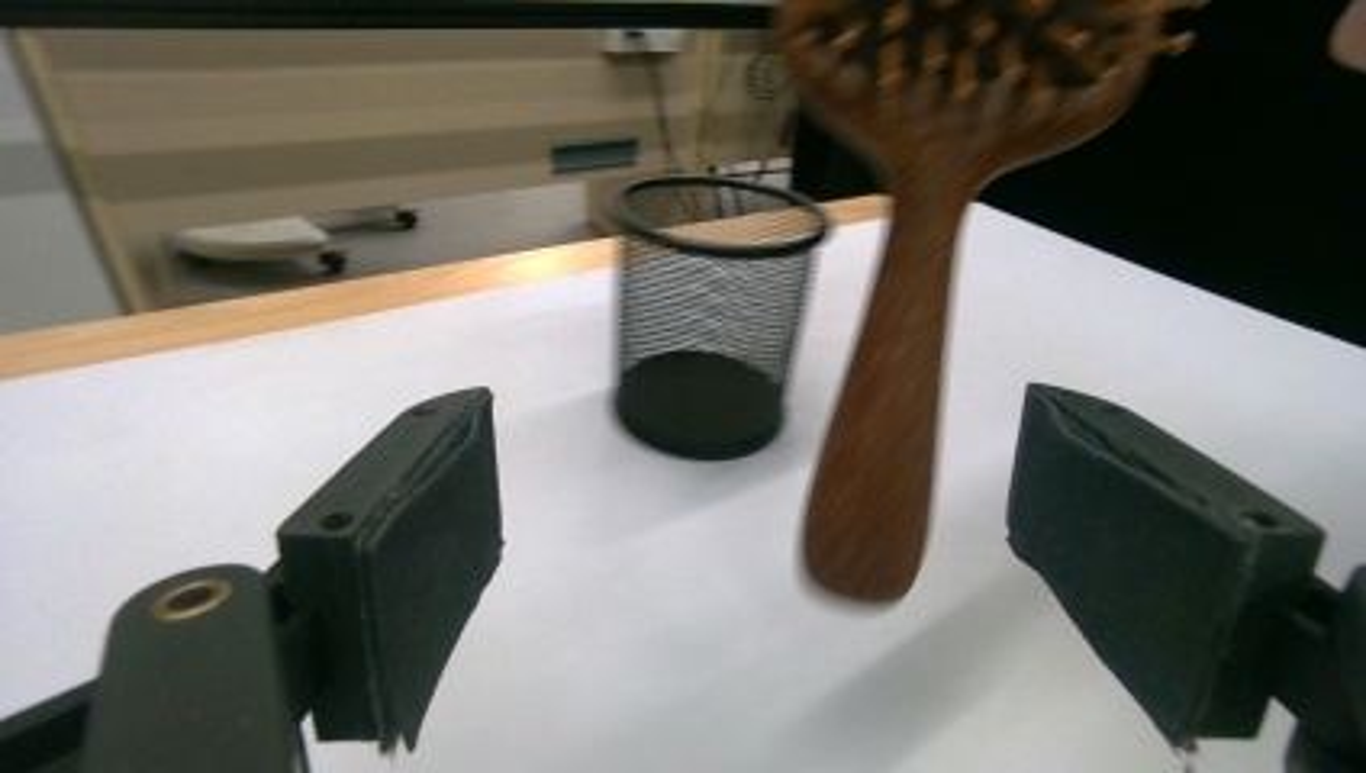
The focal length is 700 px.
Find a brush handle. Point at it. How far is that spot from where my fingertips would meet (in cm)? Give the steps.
Where the fingertips would meet: at (743, 433), depth ≈ 11.4 cm
Brush handle: at (874, 475), depth ≈ 16.0 cm
Forward = object depth - fingertip depth = 16.0 - 11.4 = 4.6 cm
Right of the fingertips ≈ 3.4 cm
Down from the fingertips ≈ 1.3 cm
Straight-line distance = √(forward² + right² + down²) = √(4.6² + 3.4² + 1.3²) = 5.9 cm
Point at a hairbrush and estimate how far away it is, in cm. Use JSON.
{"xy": [961, 88], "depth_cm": 14.9}
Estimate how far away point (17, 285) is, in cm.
108.9
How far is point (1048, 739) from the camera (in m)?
0.201
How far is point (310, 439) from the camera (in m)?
0.294
